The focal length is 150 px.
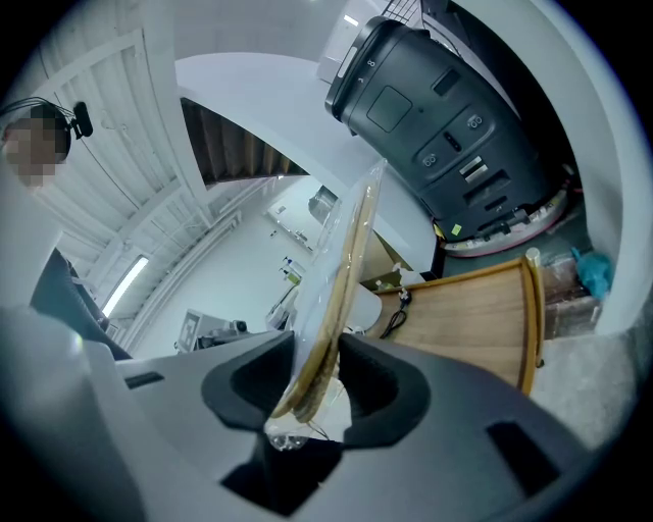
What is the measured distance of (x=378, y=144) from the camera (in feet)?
1.87

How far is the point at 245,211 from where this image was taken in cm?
337.2

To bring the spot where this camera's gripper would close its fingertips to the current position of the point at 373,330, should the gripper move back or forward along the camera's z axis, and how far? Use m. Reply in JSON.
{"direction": "forward", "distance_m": 0.334}

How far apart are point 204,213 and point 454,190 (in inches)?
117.17

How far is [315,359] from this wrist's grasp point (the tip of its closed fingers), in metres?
0.02

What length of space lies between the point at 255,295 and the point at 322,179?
288.7 cm

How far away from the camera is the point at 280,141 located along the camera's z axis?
2.127ft

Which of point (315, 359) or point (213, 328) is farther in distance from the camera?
point (213, 328)

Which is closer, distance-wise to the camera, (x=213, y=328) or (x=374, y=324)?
(x=213, y=328)

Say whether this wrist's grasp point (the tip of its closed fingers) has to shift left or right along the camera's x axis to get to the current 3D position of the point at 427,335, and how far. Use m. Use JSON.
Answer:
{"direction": "right", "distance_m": 0.238}

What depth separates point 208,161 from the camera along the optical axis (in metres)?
1.65

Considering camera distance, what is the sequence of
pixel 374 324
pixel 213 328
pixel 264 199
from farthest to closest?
pixel 264 199 → pixel 374 324 → pixel 213 328

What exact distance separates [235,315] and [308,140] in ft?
10.47

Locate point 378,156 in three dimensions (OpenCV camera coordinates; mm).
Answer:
(371, -676, 852)

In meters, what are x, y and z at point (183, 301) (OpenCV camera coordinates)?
(-2.822, 0.826, 2.509)

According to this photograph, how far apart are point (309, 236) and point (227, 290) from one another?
2.17 m

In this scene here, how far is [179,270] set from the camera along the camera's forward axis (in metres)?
2.27

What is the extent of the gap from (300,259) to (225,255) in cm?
163.8

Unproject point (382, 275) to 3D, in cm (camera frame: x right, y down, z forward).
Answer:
(35.8, 8.5, 86.1)

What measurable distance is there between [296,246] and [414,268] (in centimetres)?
295.3

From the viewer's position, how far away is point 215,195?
6.873 ft

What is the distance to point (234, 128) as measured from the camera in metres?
1.39

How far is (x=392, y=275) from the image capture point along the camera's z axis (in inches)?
31.21

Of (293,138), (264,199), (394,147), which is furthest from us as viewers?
(264,199)

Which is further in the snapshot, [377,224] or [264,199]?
[264,199]

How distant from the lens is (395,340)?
1.137ft

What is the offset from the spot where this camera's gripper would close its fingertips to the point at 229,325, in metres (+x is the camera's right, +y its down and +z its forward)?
(-0.142, 0.052, 0.114)
